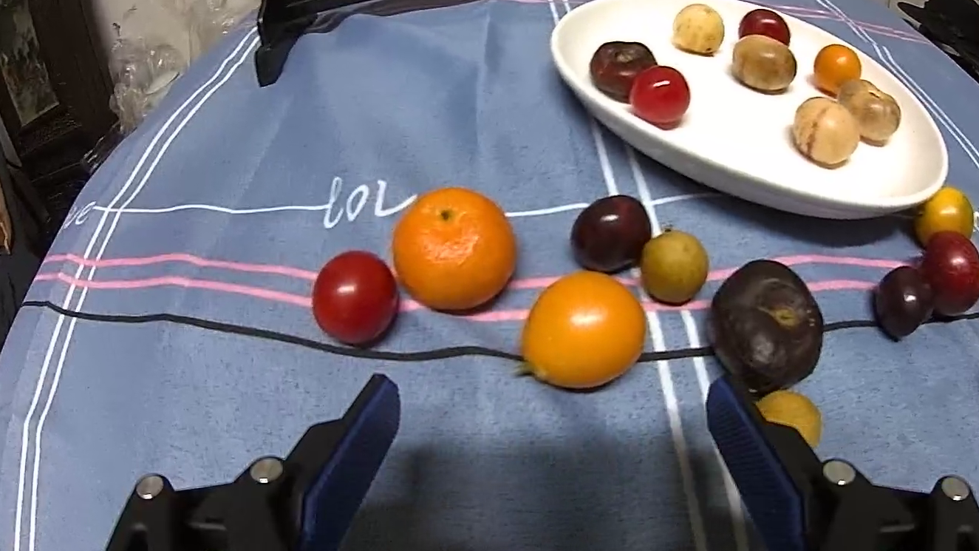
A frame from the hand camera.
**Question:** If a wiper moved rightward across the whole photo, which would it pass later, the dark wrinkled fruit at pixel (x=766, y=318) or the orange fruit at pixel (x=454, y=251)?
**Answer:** The dark wrinkled fruit.

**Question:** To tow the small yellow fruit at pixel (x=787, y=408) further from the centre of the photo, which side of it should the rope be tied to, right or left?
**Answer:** Right.

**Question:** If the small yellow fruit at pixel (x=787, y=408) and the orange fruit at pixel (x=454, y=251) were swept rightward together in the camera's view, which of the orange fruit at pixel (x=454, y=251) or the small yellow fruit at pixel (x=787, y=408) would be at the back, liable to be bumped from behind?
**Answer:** The orange fruit.

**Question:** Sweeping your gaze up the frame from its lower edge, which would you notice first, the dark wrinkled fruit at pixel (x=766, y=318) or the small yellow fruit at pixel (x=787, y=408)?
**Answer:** The small yellow fruit.

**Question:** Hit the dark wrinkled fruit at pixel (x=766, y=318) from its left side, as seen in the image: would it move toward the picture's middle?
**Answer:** No.

